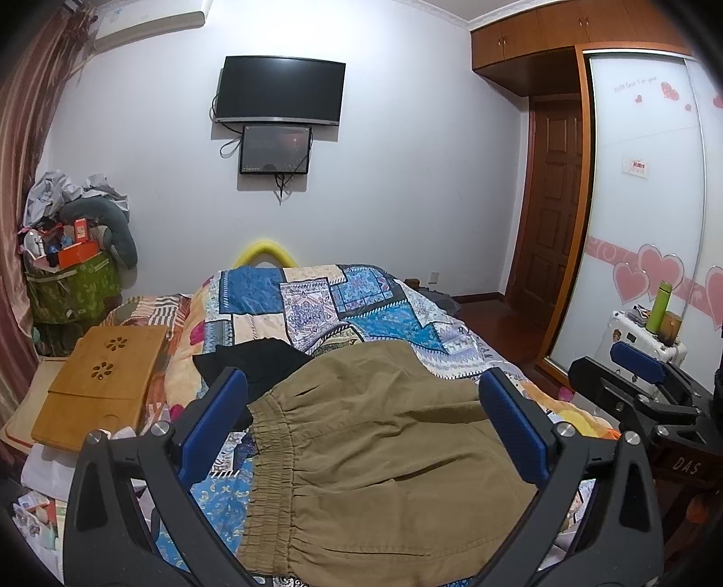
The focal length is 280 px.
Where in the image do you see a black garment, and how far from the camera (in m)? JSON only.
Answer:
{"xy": [253, 361], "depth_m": 0.630}

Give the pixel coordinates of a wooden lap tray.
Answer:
(104, 379)

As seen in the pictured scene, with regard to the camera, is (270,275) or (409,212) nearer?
(270,275)

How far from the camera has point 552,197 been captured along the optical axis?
1.855 meters

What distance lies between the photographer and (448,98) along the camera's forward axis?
5.414 feet

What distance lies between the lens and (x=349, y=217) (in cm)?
175.7

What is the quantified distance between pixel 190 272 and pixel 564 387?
2347mm

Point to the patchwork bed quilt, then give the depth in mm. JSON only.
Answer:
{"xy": [316, 298], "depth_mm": 923}

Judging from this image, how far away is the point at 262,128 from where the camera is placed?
129.1 centimetres

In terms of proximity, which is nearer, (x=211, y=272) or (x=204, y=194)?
(x=204, y=194)

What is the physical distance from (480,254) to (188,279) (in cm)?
231.3

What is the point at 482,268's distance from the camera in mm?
2391

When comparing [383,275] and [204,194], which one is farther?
[204,194]

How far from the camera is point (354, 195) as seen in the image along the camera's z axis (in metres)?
1.713

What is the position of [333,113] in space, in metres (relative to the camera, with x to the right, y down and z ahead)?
(-0.174, -1.052, 1.395)

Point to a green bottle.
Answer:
(658, 307)

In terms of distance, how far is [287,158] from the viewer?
1412 mm

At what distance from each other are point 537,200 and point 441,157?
99.7 cm

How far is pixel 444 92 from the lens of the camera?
5.316 feet

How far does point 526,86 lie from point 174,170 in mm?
2743

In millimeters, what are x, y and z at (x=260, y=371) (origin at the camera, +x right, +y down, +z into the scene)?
(-238, 189, 601)
